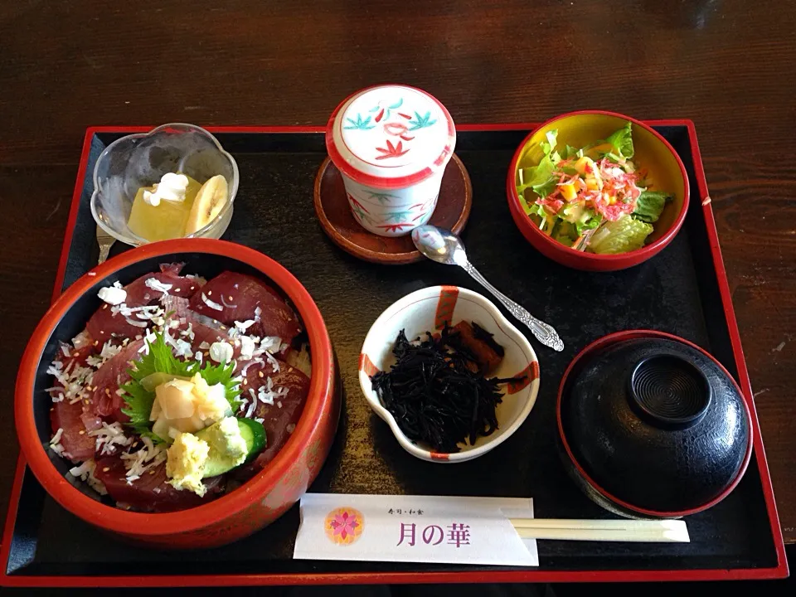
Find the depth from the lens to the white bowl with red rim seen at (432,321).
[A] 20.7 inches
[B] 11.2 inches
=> [A]
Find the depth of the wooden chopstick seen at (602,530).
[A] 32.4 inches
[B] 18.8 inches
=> [B]
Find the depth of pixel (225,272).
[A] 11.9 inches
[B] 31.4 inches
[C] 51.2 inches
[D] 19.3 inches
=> [D]
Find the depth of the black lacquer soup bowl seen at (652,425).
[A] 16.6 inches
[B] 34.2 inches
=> [A]
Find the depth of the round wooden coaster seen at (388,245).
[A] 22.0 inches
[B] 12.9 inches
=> [A]
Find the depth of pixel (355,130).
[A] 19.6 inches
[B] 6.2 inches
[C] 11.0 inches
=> [A]
